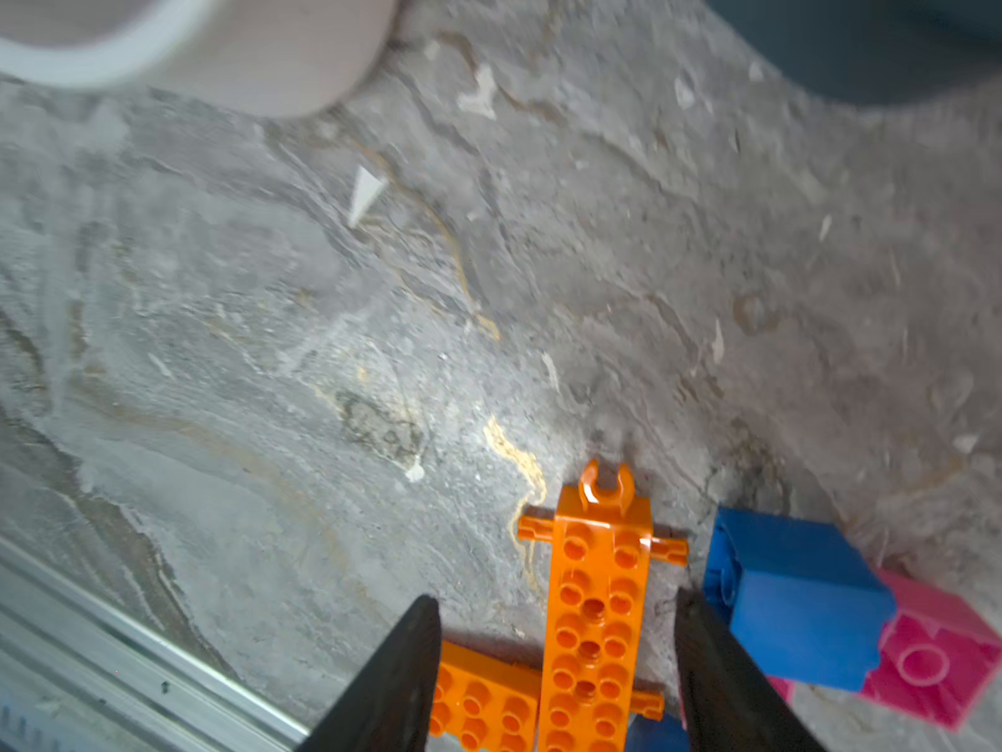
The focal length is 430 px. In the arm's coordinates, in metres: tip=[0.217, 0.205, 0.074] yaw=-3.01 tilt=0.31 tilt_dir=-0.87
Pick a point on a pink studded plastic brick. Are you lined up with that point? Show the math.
Pink studded plastic brick: pixel (945, 653)
Going straight down, the gripper lands at: (571, 515)
Offset right in the picture ≈ 0.112 m
Offset up in the picture ≈ -0.033 m
Picture right, in the arm's axes = (cos(yaw), sin(yaw)) = (cos(-3.01), sin(-3.01)) = (-0.991, -0.131)
Picture up, in the arm's axes = (-sin(yaw), cos(yaw)) = (0.131, -0.991)
Move = offset right * picture right + offset up * picture up = 0.112 * (-0.991, -0.131) + (-0.033) * (0.131, -0.991) = (-0.115, 0.018) m
Target = tip + move = (0.217, 0.205) + (-0.115, 0.018) = (0.102, 0.223) m
Distance to move = sqrt((-0.115)^2 + 0.018^2) = 0.116 m
Lined up (within 0.02 m)? 0.116 >= 0.02, so no
